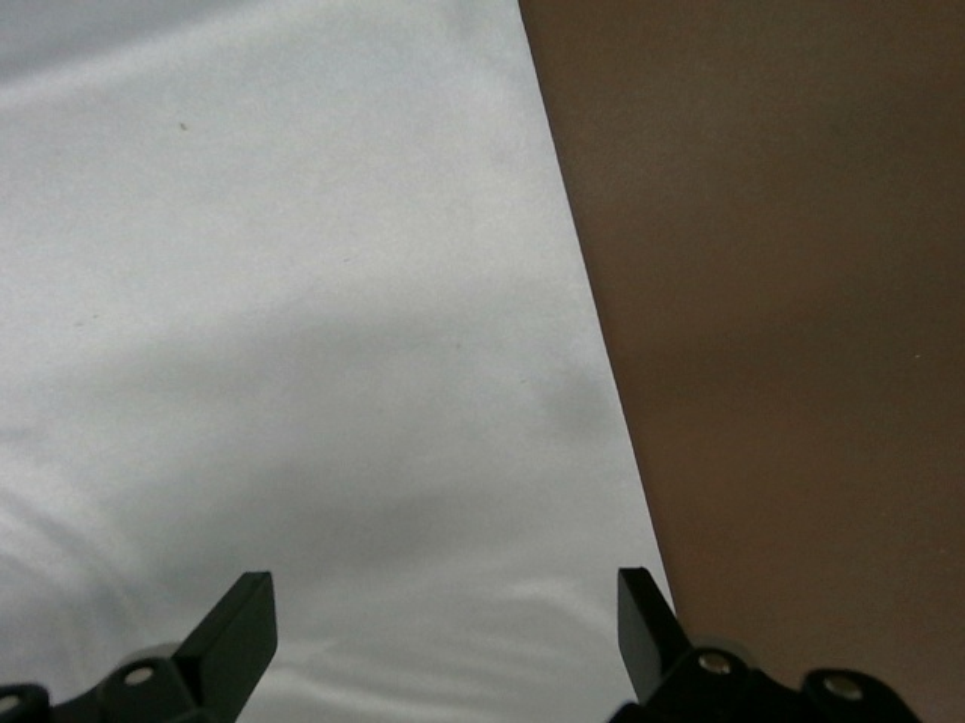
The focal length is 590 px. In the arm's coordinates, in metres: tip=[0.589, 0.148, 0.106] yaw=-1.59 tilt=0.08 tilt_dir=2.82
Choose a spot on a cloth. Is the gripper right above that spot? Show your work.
Cloth: pixel (303, 353)
Where the gripper would land: (465, 448)
Error right in the image ≈ -0.072 m
Error up in the image ≈ 0.046 m
Image right, in the arm's axes = (cos(yaw), sin(yaw)) = (cos(-1.59), sin(-1.59)) = (-0.019, -1.000)
Image up, in the arm's axes = (-sin(yaw), cos(yaw)) = (1.000, -0.019)
Move = error right * image right + error up * image up = -0.072 * (-0.019, -1.000) + 0.046 * (1.000, -0.019) = (0.047, 0.071) m
New position = tip + move = (0.589, 0.148) + (0.047, 0.071) = (0.636, 0.219) m
Length of the move = sqrt(0.047^2 + 0.071^2) = 0.085 m
Lined up (within 0.02 m)? 0.085 >= 0.02, so no
